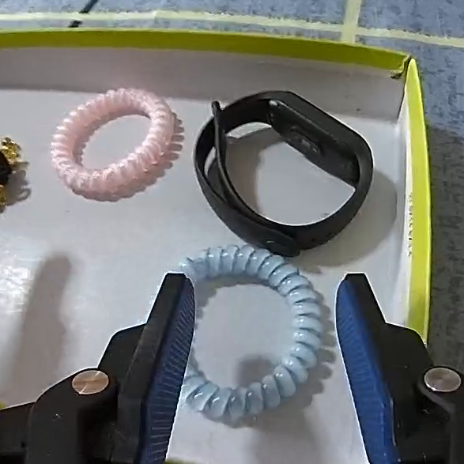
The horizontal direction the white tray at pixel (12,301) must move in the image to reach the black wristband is right.
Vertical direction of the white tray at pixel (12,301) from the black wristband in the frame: down
